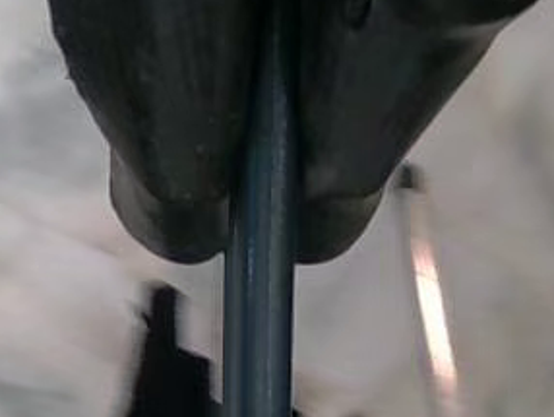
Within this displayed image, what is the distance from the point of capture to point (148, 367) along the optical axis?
0.708m

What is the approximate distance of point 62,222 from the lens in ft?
2.771

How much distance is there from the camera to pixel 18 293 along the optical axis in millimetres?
885

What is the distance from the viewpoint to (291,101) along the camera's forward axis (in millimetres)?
74

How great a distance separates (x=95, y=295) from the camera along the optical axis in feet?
2.974

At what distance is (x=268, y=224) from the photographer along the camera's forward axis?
0.242 ft

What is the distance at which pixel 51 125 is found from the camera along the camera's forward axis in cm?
78.5

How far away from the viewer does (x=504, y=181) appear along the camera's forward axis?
0.911 meters

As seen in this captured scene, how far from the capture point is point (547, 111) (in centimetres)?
86.8
